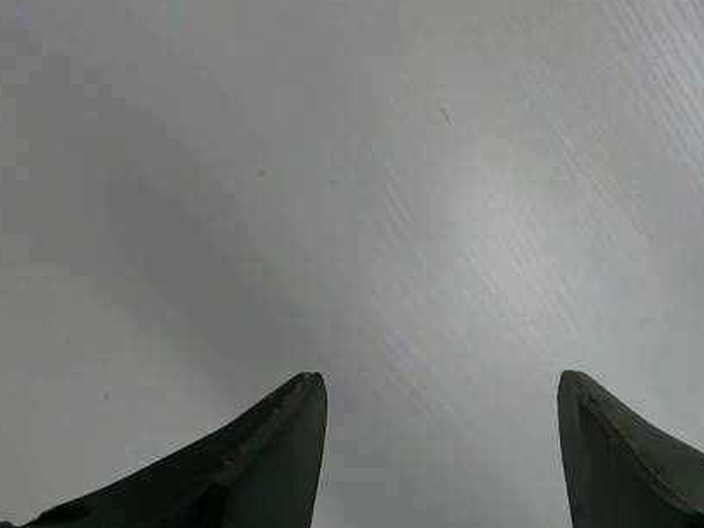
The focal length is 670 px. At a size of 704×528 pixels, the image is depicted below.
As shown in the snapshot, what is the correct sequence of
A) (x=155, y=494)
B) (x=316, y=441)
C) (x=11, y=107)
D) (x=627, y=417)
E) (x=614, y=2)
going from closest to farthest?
(x=155, y=494), (x=627, y=417), (x=316, y=441), (x=614, y=2), (x=11, y=107)

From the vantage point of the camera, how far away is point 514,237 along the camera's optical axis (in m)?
0.315

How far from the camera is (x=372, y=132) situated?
0.307 meters

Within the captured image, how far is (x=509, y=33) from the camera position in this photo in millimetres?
293

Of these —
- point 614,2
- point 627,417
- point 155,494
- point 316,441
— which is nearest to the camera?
point 155,494

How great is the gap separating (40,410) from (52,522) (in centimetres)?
30.5

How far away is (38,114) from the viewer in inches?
12.33

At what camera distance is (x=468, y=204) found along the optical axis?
0.312 meters

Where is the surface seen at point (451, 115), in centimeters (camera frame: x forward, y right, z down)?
(30.3, 4.5, -6.7)

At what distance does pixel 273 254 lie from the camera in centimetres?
32.3

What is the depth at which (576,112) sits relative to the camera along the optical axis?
0.300 m

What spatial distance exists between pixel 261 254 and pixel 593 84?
0.564ft

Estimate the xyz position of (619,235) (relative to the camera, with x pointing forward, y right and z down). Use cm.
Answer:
(31.2, 12.9, -1.4)

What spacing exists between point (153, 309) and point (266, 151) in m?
0.094

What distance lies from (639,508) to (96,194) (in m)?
0.290

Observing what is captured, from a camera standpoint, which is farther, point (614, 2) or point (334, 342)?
point (334, 342)

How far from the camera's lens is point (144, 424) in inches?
13.68

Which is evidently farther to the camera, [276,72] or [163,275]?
[163,275]

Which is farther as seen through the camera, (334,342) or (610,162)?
(334,342)

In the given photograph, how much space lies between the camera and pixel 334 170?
31.2 cm

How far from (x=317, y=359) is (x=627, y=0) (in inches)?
8.61

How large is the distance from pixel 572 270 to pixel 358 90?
132mm

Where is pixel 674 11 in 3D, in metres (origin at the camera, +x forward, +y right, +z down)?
(0.287, 0.143, -0.112)
